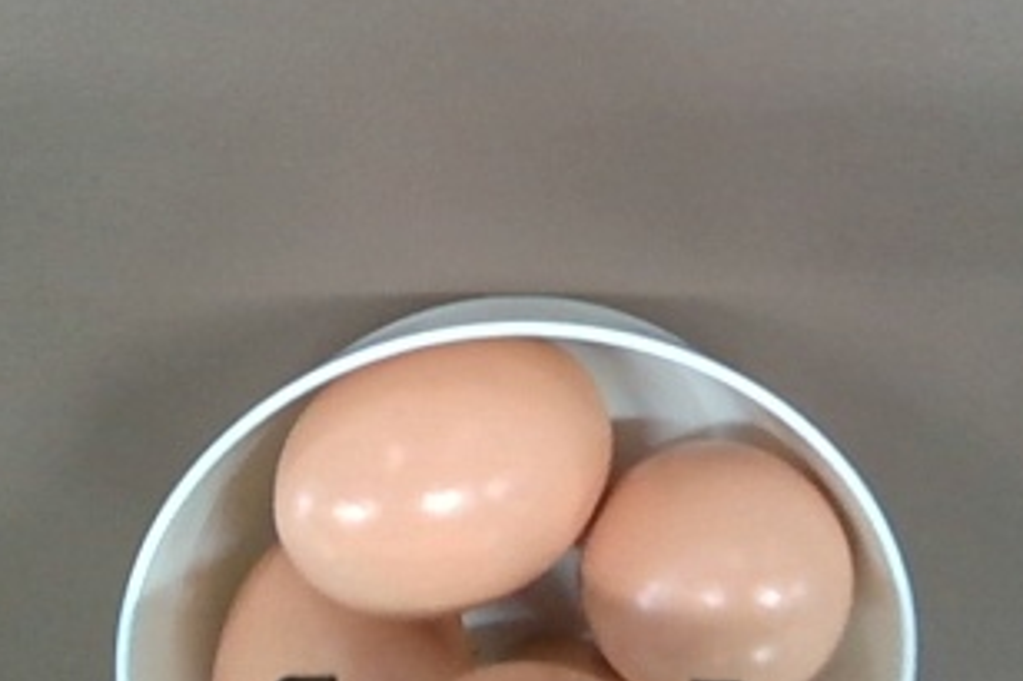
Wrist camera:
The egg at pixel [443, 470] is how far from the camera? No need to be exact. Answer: Roughly 18 centimetres
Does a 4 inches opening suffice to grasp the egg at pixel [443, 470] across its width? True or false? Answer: True
